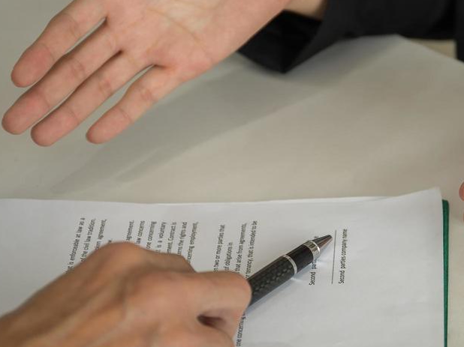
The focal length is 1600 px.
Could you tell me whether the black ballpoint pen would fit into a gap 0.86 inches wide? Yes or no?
yes

